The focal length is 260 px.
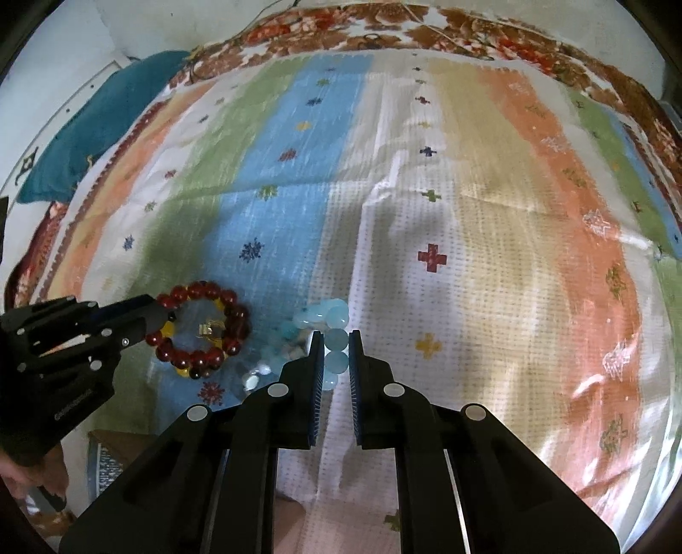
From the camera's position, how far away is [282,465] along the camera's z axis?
5.30 inches

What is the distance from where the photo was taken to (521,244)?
0.165 metres

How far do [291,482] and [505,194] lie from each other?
0.273 meters

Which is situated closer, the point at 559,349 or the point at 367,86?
the point at 559,349

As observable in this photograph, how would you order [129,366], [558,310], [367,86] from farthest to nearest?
[367,86]
[129,366]
[558,310]

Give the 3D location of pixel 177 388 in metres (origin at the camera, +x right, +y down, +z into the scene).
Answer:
(-0.127, 0.086, 0.163)

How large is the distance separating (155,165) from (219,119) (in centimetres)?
12.3

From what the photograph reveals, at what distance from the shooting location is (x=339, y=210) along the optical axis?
0.203m

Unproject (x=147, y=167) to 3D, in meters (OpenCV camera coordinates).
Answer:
(-0.310, -0.180, 0.310)

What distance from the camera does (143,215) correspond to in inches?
10.17

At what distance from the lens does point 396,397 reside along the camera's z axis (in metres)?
0.074

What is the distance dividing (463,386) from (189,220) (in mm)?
283

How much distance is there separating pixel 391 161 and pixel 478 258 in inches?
4.55

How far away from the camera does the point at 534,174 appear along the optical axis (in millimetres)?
192

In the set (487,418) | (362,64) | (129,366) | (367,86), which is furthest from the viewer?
(362,64)

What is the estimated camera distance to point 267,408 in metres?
0.069

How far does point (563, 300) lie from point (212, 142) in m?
0.423

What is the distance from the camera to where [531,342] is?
0.455 feet

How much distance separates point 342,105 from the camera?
0.276 meters

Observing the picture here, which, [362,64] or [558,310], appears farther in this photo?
[362,64]

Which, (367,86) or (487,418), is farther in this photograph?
(367,86)

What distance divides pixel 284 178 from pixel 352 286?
0.431 ft

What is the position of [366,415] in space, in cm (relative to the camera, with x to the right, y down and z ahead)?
(0.8, 4.1, 7.1)
